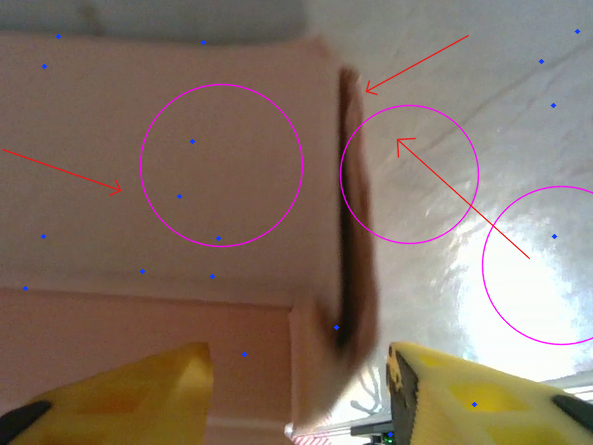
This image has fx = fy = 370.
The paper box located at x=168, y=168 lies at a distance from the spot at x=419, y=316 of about 4.4 inches.
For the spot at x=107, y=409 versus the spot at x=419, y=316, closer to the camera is the spot at x=107, y=409.
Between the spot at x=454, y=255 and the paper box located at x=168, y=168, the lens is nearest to the paper box located at x=168, y=168.
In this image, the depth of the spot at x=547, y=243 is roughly 3.7 inches.
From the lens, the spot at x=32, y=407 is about 2.5 inches away.
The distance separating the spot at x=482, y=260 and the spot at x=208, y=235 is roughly 3.0 inches.
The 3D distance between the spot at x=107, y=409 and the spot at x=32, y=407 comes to 0.5 inches.
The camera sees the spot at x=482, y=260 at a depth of 4.0 inches.
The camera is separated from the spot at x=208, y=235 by 3.7 inches.
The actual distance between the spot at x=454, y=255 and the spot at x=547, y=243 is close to 0.9 inches.
